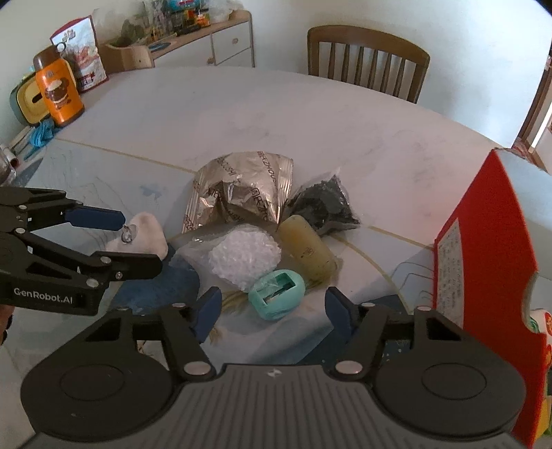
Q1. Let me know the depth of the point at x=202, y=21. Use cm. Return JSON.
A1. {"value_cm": 72.2}

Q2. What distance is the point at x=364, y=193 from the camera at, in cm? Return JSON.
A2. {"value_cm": 23.8}

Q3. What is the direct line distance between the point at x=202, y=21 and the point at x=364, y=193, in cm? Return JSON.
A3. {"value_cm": 97.4}

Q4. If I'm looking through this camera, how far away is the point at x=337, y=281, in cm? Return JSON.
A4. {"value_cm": 18.8}

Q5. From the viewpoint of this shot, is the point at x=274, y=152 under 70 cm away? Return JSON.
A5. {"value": true}

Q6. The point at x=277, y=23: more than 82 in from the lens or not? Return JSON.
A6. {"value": false}

